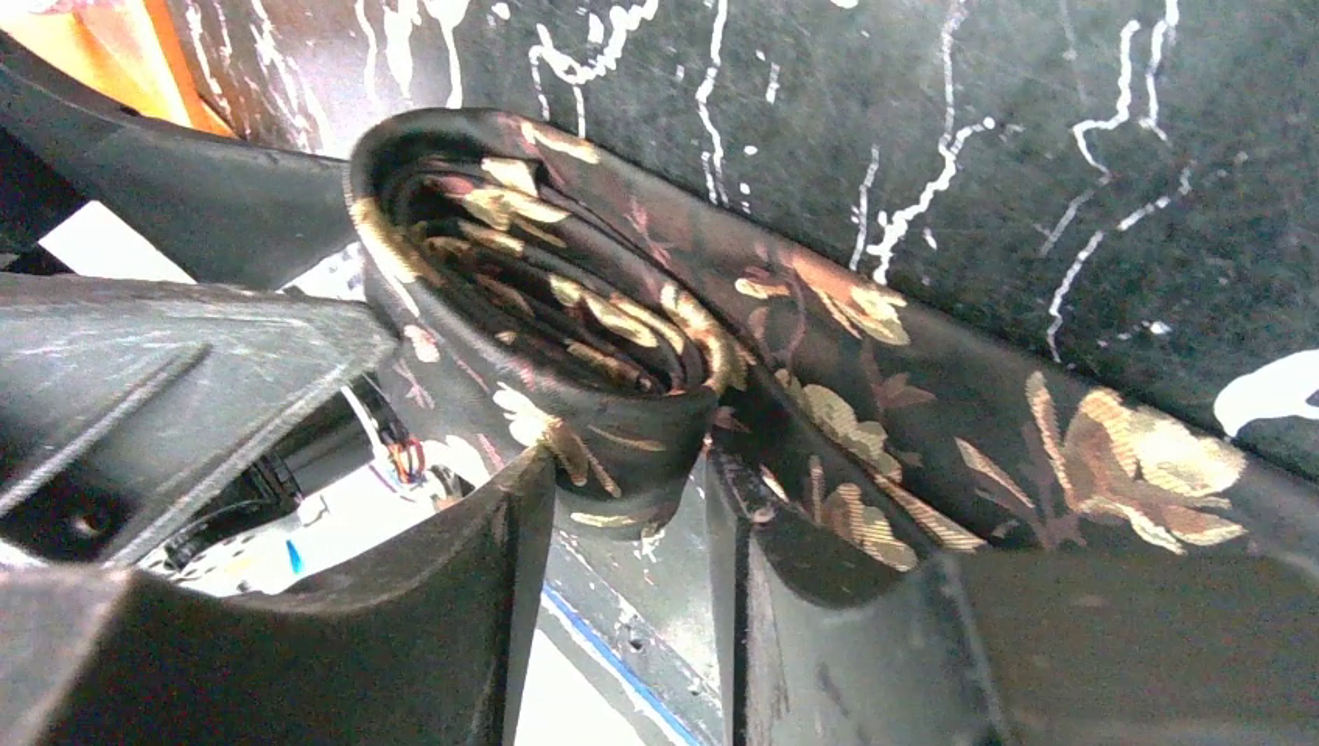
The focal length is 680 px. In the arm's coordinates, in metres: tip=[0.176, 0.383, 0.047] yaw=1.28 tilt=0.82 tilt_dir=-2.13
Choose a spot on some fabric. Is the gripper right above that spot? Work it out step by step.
Fabric: at (629, 330)
Where the gripper would land: (625, 459)
Offset right in the image ≈ -0.009 m
Offset up in the image ≈ 0.024 m
Image right, in the arm's axes = (cos(yaw), sin(yaw)) = (cos(1.28), sin(1.28)) = (0.287, 0.958)
Image up, in the arm's axes = (-sin(yaw), cos(yaw)) = (-0.958, 0.287)
Move = offset right × image right + offset up × image up = -0.009 × (0.287, 0.958) + 0.024 × (-0.958, 0.287) = (-0.026, -0.002) m
New position = tip + move = (0.176, 0.383) + (-0.026, -0.002) = (0.150, 0.381) m
Distance to move = √((-0.026)² + (-0.002)²) = 0.026 m
Lined up (within 0.02 m)? 0.026 ≥ 0.02, so no
